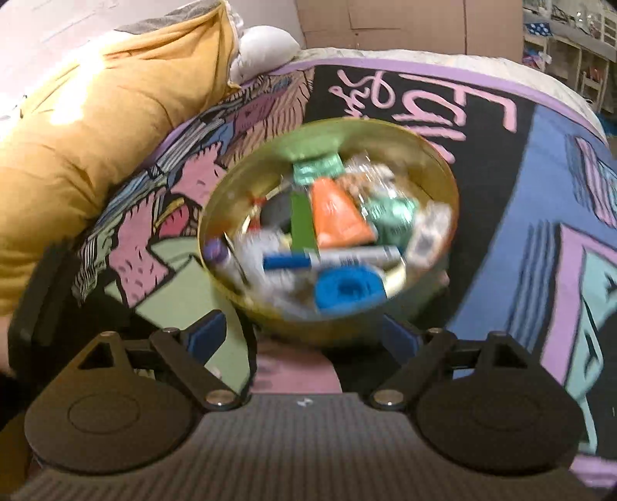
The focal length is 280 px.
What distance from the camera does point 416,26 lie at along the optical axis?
4.536 ft

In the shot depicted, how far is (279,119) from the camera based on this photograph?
0.523m

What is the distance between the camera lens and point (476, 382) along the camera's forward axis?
5.2 centimetres

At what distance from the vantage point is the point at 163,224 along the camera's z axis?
415 millimetres

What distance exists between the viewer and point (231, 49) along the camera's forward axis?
639 millimetres

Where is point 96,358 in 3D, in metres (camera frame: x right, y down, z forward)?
(-0.063, 0.035, 0.066)

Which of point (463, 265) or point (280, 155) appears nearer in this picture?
point (463, 265)

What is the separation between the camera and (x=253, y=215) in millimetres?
368

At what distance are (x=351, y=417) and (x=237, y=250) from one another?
247 millimetres

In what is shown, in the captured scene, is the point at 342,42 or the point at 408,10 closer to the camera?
the point at 408,10

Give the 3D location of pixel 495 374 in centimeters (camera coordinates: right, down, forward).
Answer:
(4.6, 3.2, 5.3)

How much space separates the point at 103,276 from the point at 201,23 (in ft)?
2.159

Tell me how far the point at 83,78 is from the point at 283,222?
1.915 ft

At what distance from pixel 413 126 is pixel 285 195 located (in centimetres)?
25.4

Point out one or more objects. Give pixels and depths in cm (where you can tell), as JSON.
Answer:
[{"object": "bowl", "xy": [240, 168], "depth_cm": 34.5}, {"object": "green flat packet", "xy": [302, 224], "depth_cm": 26.4}, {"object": "blue ring", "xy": [349, 288]}, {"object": "blue-capped marker", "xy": [331, 259], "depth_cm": 23.7}, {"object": "orange tube", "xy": [335, 216], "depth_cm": 26.3}]

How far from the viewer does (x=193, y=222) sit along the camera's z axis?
1.310 ft

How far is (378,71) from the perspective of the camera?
53.3 cm

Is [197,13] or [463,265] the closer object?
[463,265]
